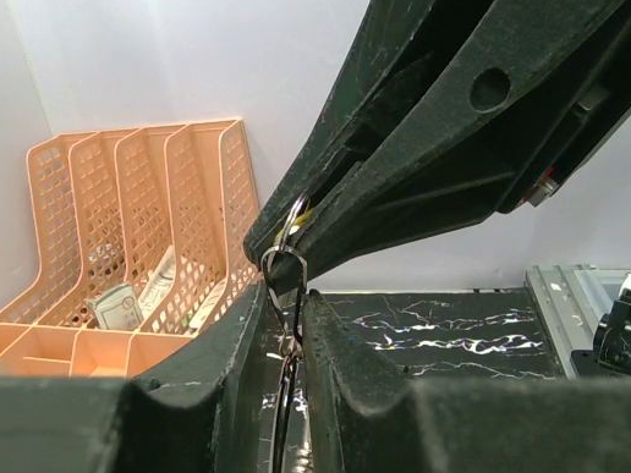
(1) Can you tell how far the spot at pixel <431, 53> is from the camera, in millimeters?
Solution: roughly 125 millimeters
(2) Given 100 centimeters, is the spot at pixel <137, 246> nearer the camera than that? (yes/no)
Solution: yes
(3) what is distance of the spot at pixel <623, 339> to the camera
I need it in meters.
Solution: roughly 0.414 meters
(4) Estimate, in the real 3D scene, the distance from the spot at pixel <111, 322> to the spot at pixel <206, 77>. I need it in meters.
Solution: roughly 0.357 meters
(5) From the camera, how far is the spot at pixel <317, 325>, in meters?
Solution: roughly 0.110 meters
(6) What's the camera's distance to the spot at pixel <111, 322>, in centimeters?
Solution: roughly 58.2 centimeters
